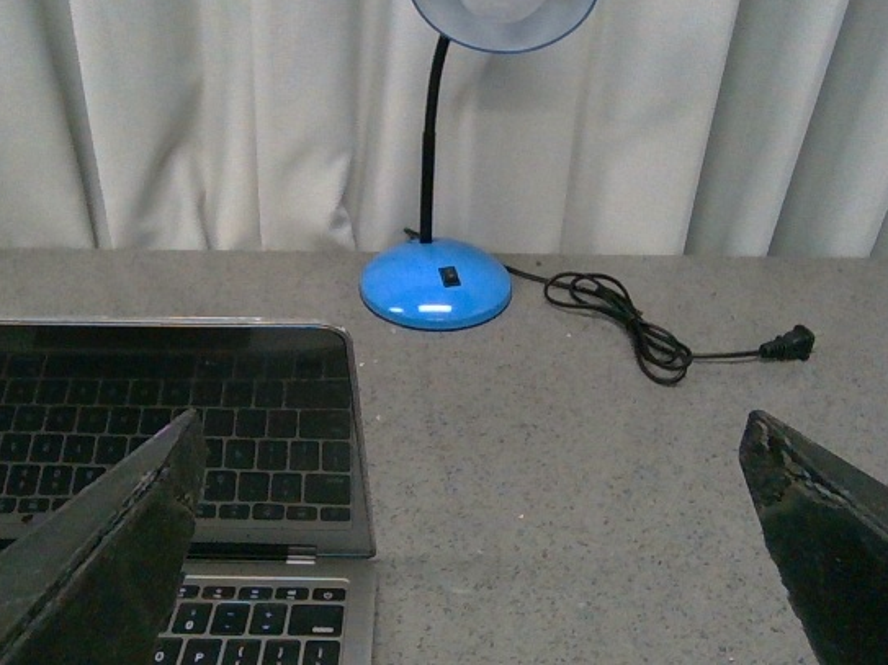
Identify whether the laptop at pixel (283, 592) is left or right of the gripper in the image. The answer is left.
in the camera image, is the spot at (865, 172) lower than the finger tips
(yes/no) No.
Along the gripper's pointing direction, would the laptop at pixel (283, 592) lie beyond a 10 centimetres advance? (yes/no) yes
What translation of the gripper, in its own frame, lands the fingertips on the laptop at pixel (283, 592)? You'd move 7.3 centimetres to the left, 24.2 centimetres down and 13.6 centimetres forward.
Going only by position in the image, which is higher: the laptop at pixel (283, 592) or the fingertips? The fingertips are higher in the image.
